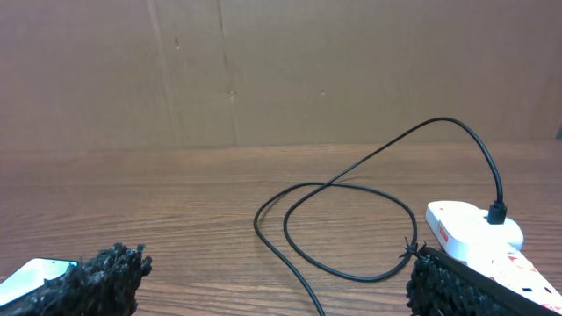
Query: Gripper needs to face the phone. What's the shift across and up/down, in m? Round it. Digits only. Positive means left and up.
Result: +0.29, -0.19
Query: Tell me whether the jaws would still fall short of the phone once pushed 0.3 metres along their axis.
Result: no
